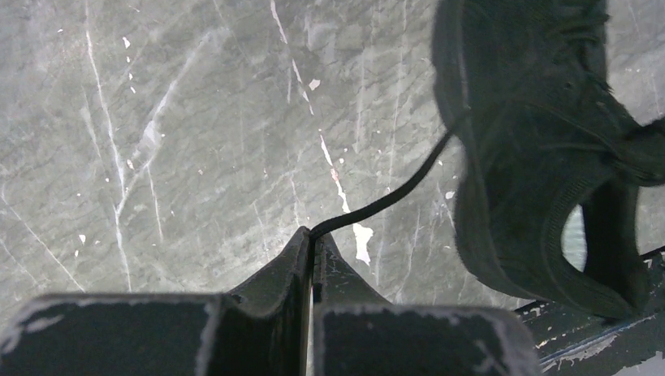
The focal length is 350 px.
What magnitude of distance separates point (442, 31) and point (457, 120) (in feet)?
0.22

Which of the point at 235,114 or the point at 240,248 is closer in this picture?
the point at 235,114

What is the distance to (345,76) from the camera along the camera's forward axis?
25.9 cm

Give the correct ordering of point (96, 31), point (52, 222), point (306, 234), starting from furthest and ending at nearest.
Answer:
1. point (52, 222)
2. point (96, 31)
3. point (306, 234)

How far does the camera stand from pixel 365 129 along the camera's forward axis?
270mm

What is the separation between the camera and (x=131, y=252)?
0.26 metres

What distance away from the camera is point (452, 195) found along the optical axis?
0.964ft

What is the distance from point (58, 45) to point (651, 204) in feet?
1.64

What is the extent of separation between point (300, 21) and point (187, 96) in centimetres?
9.6

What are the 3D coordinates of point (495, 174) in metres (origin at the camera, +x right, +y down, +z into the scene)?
(0.103, -0.009, 0.220)

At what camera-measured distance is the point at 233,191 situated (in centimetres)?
26.6

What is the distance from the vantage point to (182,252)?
0.27m

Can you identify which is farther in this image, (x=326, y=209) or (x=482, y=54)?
(x=326, y=209)

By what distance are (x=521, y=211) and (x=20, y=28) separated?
1.101ft

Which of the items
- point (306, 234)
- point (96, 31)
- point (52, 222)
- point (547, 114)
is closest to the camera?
point (306, 234)

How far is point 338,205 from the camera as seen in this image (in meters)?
0.28

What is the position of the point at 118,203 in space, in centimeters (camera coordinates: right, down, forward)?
(-15.7, 1.1, 25.5)

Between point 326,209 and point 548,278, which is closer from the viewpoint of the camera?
point 548,278

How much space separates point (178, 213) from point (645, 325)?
45.9 cm

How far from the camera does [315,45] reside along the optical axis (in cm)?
25.1

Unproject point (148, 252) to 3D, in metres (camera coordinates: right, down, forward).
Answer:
(-0.141, 0.050, 0.266)

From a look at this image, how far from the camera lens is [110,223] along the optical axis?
0.26m

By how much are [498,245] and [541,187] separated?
0.155 feet
